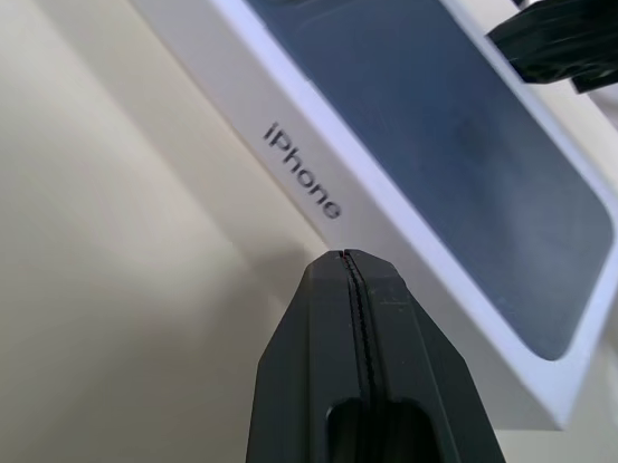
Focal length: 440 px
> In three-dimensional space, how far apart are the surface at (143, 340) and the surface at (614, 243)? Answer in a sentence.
It's about 14.8cm.
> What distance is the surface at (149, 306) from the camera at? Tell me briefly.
Roughly 8.9cm.
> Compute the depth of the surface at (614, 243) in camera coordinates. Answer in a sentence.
It's about 14.6cm away.
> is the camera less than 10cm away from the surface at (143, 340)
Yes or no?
yes
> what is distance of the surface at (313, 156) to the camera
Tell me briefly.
Estimated at 10.1cm.
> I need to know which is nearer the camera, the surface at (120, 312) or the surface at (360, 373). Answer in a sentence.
The surface at (360, 373) is closest.
